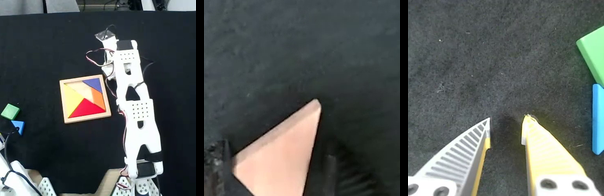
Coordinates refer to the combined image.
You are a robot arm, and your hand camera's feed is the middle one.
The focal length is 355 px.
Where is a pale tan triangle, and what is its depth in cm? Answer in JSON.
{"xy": [278, 172], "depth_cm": 12.1}
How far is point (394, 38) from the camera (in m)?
0.104
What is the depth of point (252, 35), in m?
0.105
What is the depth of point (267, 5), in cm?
10.1
